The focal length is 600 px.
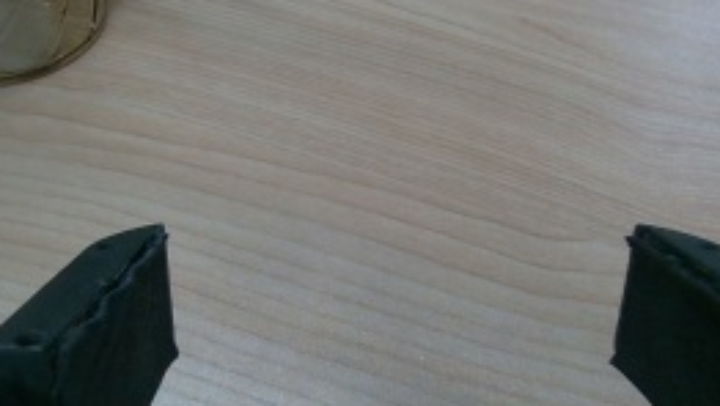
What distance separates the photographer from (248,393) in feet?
0.443

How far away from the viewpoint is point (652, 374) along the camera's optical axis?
88mm

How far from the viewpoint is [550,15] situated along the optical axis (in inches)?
9.09

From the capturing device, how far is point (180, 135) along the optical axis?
18.3 cm

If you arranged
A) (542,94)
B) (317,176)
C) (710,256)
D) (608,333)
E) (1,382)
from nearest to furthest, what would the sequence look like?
(1,382), (710,256), (608,333), (317,176), (542,94)

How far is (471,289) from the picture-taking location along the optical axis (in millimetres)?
155

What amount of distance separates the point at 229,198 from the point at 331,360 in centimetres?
5.6

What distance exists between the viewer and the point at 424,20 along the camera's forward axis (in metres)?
0.225

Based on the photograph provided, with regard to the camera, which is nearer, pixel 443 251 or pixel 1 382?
pixel 1 382

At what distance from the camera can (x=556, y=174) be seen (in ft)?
0.594

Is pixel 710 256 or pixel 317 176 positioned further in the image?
pixel 317 176

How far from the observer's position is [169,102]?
19.1 cm

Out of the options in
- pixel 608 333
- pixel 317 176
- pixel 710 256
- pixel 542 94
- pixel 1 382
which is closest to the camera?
pixel 1 382

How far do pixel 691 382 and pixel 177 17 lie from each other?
0.657 feet

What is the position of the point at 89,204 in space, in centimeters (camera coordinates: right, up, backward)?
(-7.6, 0.0, -16.5)

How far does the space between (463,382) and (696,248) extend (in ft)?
0.229

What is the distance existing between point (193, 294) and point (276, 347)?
0.085 ft

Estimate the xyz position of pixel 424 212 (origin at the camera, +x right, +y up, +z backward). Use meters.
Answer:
(0.018, -0.003, -0.169)

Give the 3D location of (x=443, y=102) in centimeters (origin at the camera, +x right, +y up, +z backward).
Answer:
(2.7, 3.3, -19.8)

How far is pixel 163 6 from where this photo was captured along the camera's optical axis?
22.2 cm

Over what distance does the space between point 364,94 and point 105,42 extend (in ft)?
0.307

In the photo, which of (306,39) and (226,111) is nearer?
(226,111)
